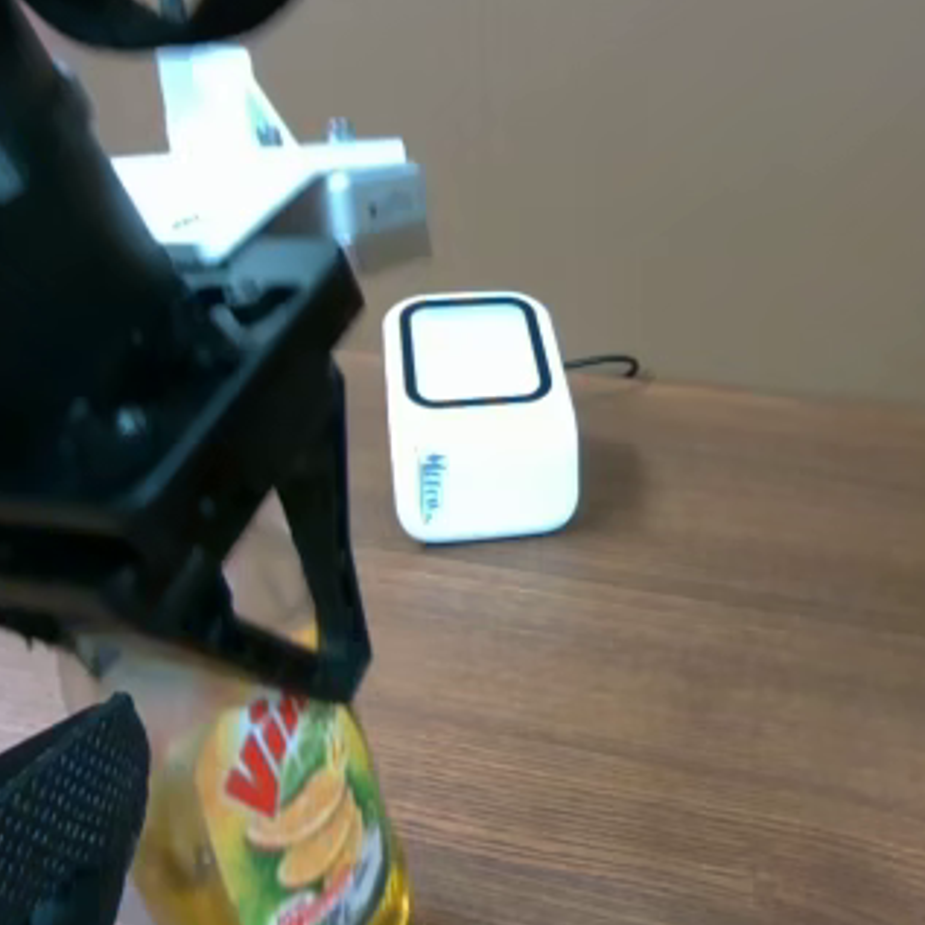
Q1. Depth reading at the white barcode scanner near x=480, y=407?
A1. Maybe 464 mm.

Q2. Do you know how wide the white barcode scanner near x=480, y=407 is?
A2. About 90 mm.

